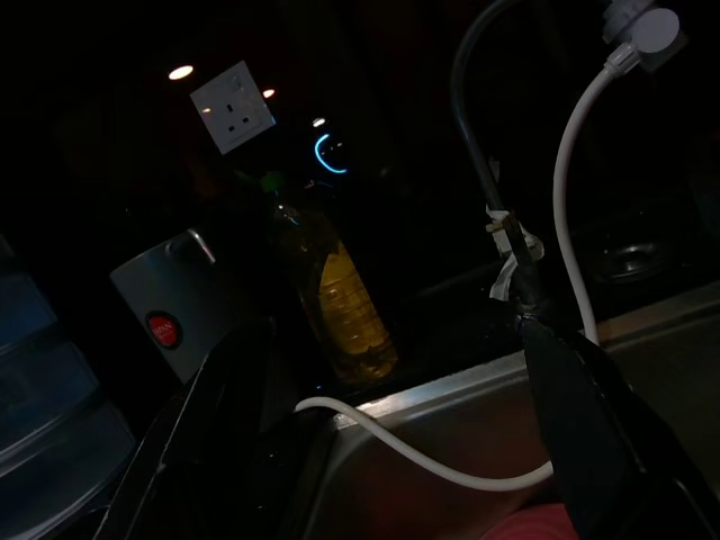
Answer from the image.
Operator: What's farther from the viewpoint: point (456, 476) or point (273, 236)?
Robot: Point (273, 236)
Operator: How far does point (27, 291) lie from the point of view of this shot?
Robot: 57 centimetres
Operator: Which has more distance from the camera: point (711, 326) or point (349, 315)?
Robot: Point (349, 315)
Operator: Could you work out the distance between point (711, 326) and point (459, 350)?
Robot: 22 centimetres
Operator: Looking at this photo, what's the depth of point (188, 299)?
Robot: 47 centimetres
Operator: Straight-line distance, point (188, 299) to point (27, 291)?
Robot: 26 centimetres
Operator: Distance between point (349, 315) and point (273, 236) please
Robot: 12 centimetres
